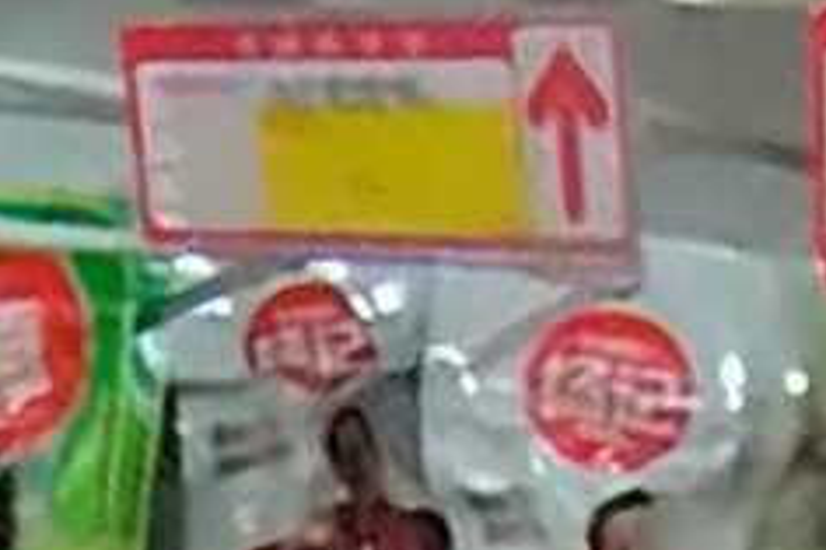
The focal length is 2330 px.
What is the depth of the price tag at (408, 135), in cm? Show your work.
Endpoints: (126, 126), (626, 139)
True size ~ 8.1 cm
Apparent size = sqrt((626 - 126)**2 + (139 - 126)**2) = 500 px
Depth = focal length * true size / apparent size = 2330 * 8.1 / 500 = 37.7 cm
